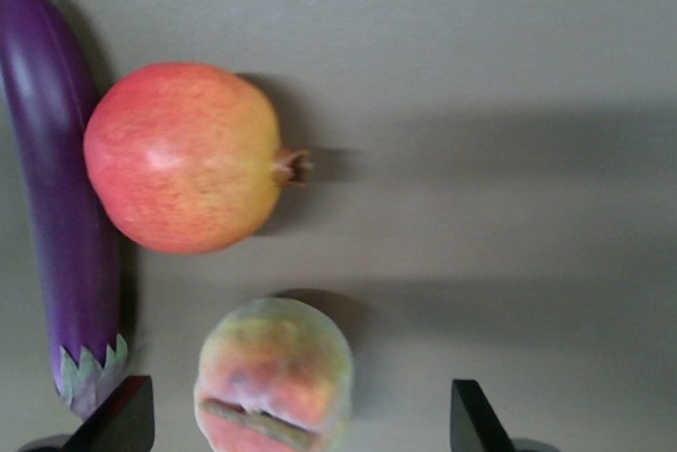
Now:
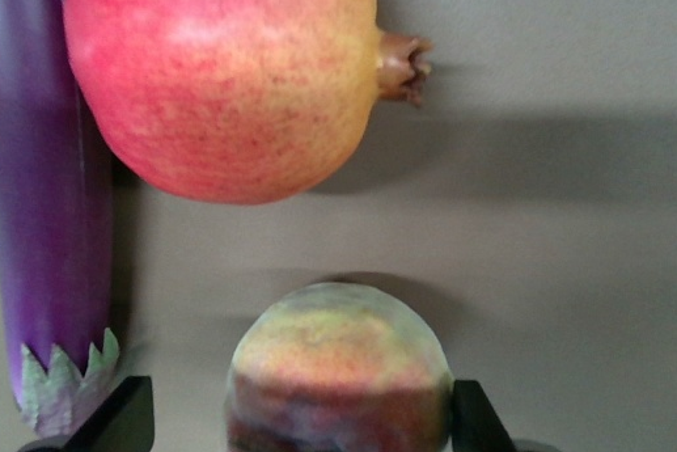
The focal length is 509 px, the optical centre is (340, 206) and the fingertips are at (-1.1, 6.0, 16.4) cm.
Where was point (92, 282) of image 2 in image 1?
[106, 302]
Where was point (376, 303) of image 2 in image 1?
[294, 311]
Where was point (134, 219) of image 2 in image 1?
[135, 258]
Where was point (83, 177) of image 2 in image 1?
[98, 233]
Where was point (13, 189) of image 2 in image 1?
[52, 244]
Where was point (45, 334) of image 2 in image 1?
[75, 339]
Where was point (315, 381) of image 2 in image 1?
[247, 364]
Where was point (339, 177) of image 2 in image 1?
[272, 227]
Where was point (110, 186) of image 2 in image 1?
[117, 237]
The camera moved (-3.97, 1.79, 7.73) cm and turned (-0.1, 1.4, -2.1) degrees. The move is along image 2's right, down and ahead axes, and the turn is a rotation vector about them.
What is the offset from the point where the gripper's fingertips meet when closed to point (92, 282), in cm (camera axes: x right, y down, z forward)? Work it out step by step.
Match in image 1: (106, 302)
Lens distortion: small, but there's too little parallax to triangulate reliably
Depth ≈ 18.3 cm
Right of the camera = (x - centre x) * depth / focal length = (92 - 340) * 18.3 / 509 = -8.9 cm
Down from the camera = (y - centre y) * depth / focal length = (282 - 206) * 18.3 / 509 = 2.7 cm
Offset = (right, down, depth) - fingertips = (-8.9, 2.7, 18.3) - (-1.1, 6.0, 16.4) = (-7.8, -3.3, 1.9) cm
If I closed now, would that point be between the fingertips? no
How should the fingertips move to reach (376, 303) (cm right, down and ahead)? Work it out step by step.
Match in image 1: (294, 311)
Lens distortion: small
With the camera's turn undone = (294, 311) rotated by (0.1, -1.4, 2.1) degrees = (278, 308)
Shift in x = 278 - 376 = -98 px
Pixels from centre = 278 - 340 = -62 px
Depth = (focal length * move right - pixels from centre * move ahead) / shift = (509 * (-3.97) - (-62) * 7.73) / (-98) = (-2020.73 - (-479.26)) / (-98) = -1541.47 / (-98) = 15.7 cm
Right of the camera = (x - centre x) * depth / focal length = (376 - 340) * 15.7 / 509 = 1.1 cm
Down from the camera = (y - centre y) * depth / focal length = (303 - 206) * 15.7 / 509 = 3.0 cm
Offset = (right, down, depth) - fingertips = (1.1, 3.0, 15.7) - (-1.1, 6.0, 16.4) = (2.2, -3.0, -0.7) cm
If I closed now, would that point be between the fingertips? no
